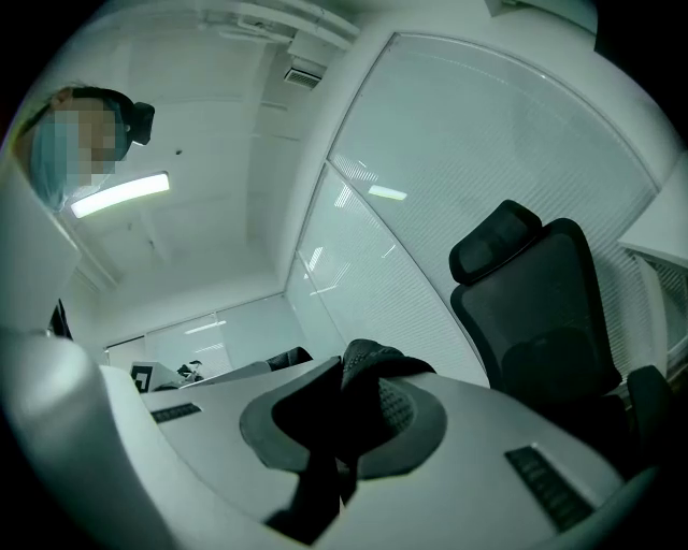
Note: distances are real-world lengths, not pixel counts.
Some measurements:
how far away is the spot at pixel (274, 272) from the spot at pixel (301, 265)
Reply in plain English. The 3D distance between the spot at pixel (301, 265) and the spot at pixel (274, 272) comes to 128 centimetres.
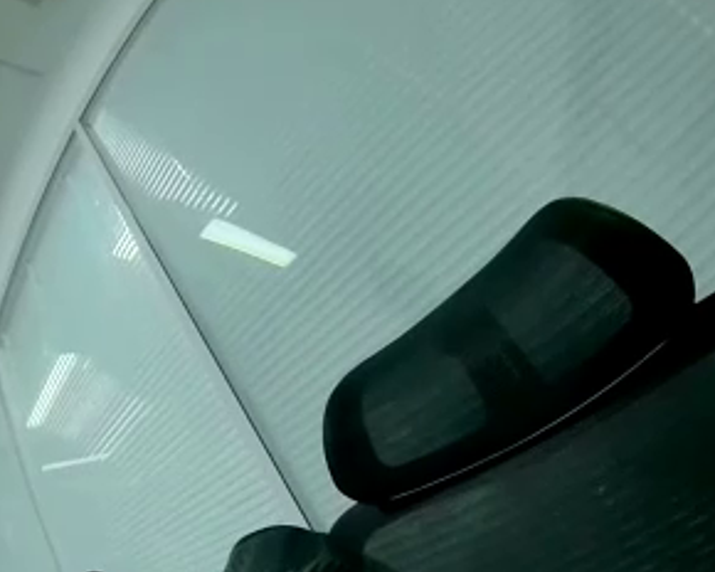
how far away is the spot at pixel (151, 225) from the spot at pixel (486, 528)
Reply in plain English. The 3D distance between the spot at pixel (486, 528) and the spot at pixel (151, 225) comes to 87 centimetres.
